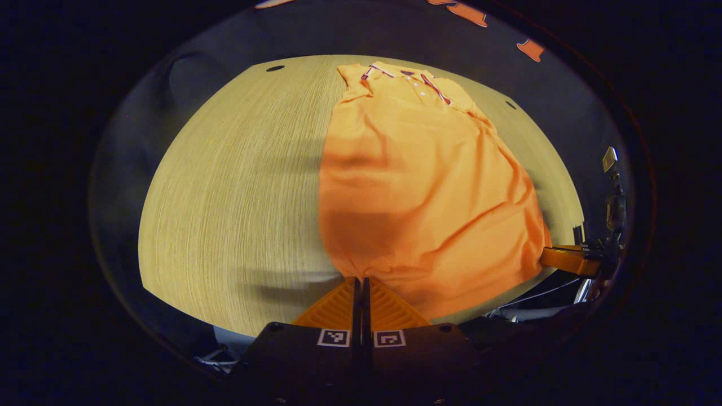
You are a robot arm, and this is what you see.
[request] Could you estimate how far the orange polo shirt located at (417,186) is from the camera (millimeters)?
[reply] 194 mm
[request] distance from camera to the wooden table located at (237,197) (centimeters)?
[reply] 17 cm
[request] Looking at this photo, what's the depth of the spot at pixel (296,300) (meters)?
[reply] 0.14 m
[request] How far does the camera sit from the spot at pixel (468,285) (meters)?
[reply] 0.16 m
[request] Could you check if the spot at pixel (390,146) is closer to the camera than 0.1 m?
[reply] no
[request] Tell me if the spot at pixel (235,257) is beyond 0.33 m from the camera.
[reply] no
